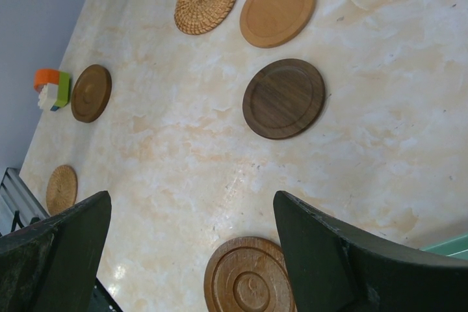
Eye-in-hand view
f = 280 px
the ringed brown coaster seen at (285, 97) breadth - 9 centimetres
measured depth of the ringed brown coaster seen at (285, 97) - 30 centimetres
